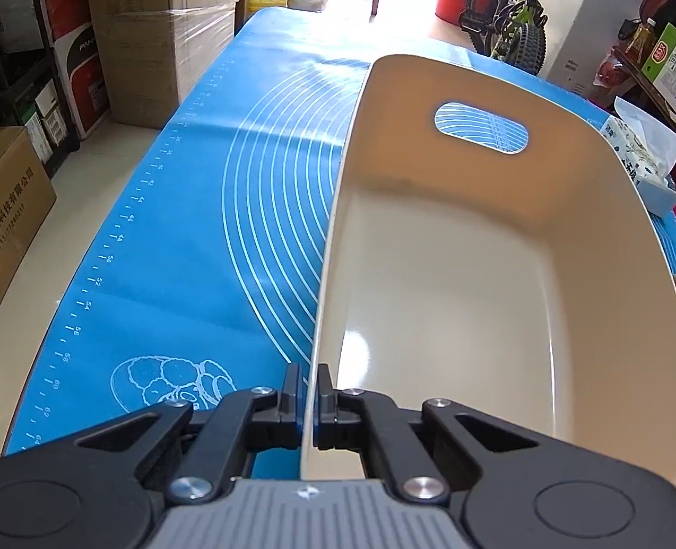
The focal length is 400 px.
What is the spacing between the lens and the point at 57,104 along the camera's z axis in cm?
75.7

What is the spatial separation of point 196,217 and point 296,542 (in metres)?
0.27

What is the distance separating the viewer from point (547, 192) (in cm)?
30.2

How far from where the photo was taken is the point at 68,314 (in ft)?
0.73

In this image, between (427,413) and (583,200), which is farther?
(583,200)

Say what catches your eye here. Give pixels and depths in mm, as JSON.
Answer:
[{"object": "blue mat", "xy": [202, 228], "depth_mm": 278}, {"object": "empty beige bin", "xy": [494, 197], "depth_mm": 325}]

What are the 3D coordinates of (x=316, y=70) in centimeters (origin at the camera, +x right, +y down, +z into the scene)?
(-2.2, -24.1, 42.4)

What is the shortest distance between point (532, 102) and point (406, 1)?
7.383 ft

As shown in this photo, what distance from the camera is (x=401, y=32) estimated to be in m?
0.54

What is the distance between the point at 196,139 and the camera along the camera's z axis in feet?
1.08

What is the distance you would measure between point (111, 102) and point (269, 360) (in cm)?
104.3

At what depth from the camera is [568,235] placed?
0.946 ft

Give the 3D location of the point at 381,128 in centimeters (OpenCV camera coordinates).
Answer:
(3.4, -11.1, 28.6)

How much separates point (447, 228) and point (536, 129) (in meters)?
0.11

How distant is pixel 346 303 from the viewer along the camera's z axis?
0.855ft

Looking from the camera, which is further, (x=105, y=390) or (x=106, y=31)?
(x=106, y=31)

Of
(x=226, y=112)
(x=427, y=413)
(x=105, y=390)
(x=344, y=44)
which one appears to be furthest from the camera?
(x=344, y=44)

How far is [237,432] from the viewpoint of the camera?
77 mm
